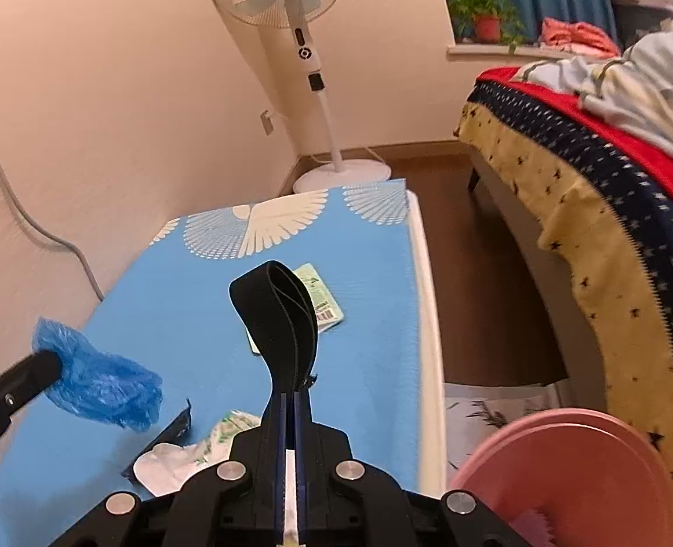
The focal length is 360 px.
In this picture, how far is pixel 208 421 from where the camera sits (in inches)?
11.06

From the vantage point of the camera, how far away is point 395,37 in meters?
1.209

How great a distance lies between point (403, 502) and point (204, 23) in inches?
46.47

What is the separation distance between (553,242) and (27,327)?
0.746m

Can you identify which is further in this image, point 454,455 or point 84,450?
point 454,455

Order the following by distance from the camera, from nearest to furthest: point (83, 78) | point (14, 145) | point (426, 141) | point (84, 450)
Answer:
1. point (84, 450)
2. point (14, 145)
3. point (83, 78)
4. point (426, 141)

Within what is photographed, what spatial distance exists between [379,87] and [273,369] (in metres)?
1.497

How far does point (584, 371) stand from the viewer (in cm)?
40.0

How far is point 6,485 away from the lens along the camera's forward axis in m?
0.215

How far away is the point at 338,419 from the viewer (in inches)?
10.38

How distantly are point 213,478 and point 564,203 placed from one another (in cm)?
51.6

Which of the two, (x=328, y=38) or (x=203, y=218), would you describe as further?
(x=328, y=38)

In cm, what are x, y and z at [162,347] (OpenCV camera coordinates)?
(-20.0, 8.3, 37.1)

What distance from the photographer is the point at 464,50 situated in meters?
1.210

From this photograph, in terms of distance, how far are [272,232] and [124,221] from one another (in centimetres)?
27.1

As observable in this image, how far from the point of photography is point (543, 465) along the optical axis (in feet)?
0.906

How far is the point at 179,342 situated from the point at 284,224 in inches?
9.65

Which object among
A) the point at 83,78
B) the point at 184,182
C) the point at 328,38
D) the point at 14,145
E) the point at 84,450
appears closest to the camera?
the point at 84,450

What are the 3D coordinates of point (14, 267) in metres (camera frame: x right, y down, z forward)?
(-0.404, -0.023, 0.316)

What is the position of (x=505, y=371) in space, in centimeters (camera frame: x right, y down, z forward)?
(35.0, 18.6, 65.1)

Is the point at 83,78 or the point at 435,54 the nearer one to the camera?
the point at 83,78

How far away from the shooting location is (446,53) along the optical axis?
123.0 centimetres

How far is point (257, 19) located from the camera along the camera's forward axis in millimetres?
982
